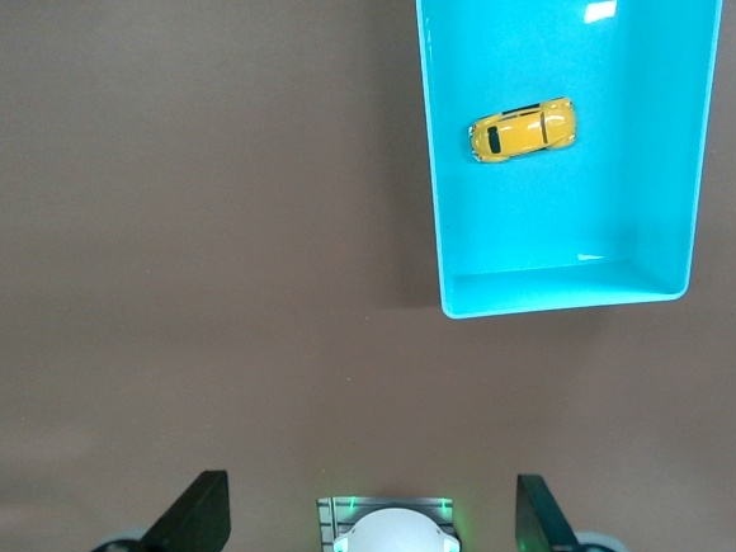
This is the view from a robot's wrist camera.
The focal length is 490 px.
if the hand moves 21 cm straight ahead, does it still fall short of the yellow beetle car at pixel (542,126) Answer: yep
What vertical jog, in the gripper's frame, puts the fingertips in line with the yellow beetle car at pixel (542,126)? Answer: 19.9 cm up
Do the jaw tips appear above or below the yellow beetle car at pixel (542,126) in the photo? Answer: below
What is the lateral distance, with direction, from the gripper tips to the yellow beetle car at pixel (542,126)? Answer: 14.6 cm to the right
